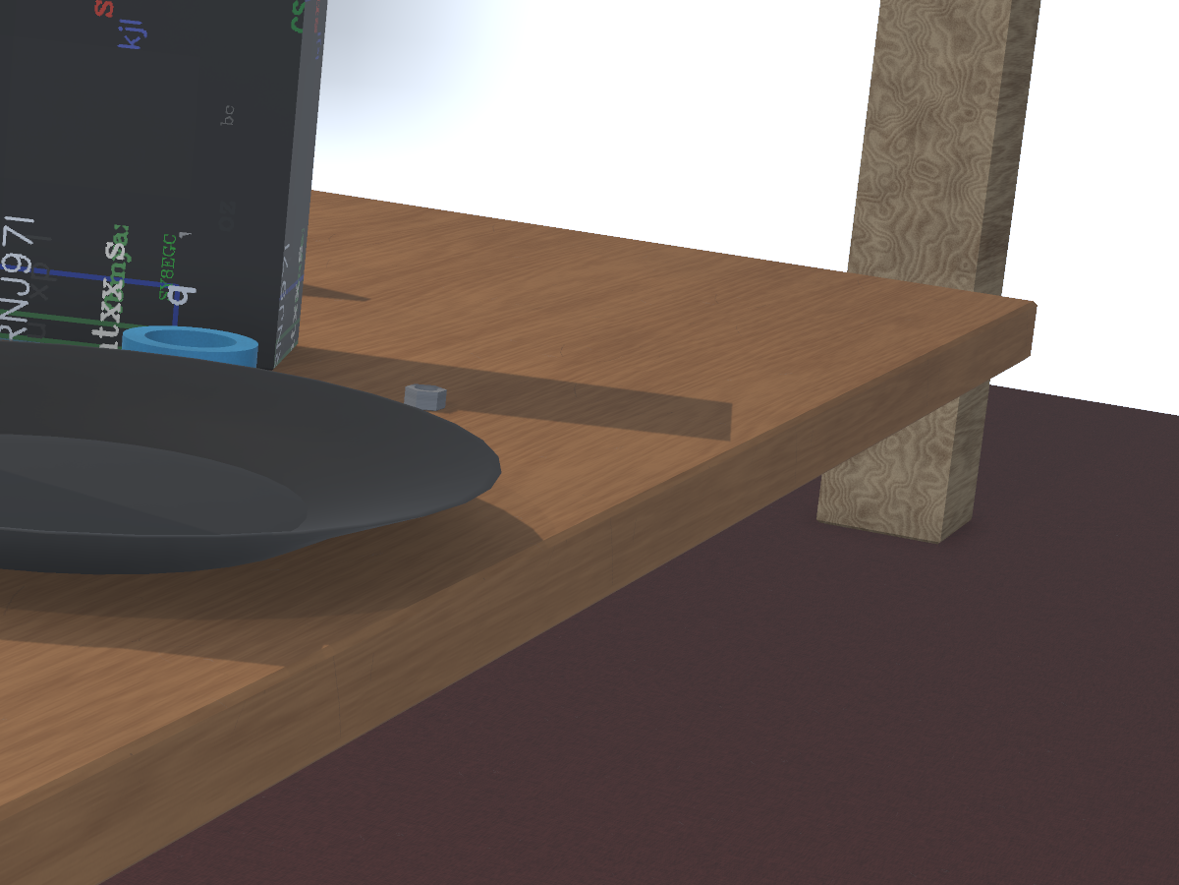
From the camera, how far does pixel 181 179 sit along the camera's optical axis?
108.5cm

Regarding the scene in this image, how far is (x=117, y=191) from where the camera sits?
42.82 inches

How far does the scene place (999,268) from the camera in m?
4.12

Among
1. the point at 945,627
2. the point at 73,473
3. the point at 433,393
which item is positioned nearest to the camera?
the point at 73,473

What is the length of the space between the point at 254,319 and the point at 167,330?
51mm

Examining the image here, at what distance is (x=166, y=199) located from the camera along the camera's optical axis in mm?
1087

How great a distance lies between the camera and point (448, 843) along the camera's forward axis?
2.66 metres

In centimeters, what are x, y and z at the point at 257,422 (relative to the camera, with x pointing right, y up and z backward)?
(-10.5, 0.6, -94.2)

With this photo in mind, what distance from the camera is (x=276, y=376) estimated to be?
0.97m

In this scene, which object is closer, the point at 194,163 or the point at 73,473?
the point at 73,473

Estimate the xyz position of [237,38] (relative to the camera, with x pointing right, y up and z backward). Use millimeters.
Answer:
(-127, 145, -1074)

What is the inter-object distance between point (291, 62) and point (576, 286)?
33.2cm

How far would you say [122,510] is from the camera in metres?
0.84

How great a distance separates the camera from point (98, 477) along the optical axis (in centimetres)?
88.1

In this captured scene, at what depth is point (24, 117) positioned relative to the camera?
42.69 inches

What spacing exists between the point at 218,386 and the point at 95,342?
0.499ft

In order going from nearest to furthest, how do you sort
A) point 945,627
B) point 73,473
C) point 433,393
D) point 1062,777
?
1. point 73,473
2. point 433,393
3. point 1062,777
4. point 945,627

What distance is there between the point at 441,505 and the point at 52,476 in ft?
0.45

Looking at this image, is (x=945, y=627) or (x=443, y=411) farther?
(x=945, y=627)

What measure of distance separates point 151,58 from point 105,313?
9.5 centimetres

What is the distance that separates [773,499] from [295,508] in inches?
10.98

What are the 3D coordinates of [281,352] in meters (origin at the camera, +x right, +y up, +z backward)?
(-0.115, 0.034, -1.112)

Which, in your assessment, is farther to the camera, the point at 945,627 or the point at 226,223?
the point at 945,627
